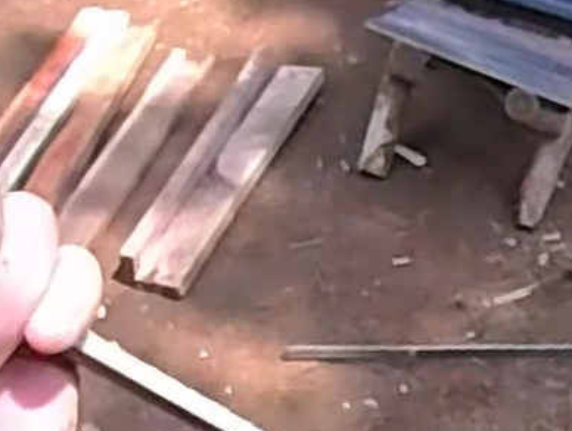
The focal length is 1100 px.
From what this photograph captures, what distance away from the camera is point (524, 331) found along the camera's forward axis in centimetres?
202.5

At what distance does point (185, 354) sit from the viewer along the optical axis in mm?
1952

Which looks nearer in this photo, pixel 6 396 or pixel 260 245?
pixel 6 396

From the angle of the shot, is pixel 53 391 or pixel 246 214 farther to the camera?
pixel 246 214

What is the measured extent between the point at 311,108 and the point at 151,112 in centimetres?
36.9

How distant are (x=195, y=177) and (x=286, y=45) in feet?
1.887

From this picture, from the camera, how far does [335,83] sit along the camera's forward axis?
8.381ft

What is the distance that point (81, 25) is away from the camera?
269.2cm

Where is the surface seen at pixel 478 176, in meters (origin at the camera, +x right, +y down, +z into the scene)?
(0.415, -0.083, 2.374)

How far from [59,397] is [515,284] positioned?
1895 mm

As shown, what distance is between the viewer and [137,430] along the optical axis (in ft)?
6.110

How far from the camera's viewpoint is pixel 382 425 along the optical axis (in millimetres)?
1851

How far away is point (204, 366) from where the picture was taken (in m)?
1.944

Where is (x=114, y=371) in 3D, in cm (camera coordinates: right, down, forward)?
(-4.4, 4.0, 28.2)

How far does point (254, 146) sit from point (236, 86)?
0.661 ft

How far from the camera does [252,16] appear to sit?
2.766 m

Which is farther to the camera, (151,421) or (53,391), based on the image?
(151,421)

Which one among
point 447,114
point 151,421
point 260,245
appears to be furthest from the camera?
point 447,114

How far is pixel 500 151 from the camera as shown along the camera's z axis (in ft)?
7.967

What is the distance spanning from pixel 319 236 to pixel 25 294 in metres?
1.942

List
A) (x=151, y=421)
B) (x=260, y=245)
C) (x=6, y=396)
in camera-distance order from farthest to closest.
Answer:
1. (x=260, y=245)
2. (x=151, y=421)
3. (x=6, y=396)

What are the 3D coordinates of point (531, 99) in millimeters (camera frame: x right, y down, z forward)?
(428, -201, 1931)
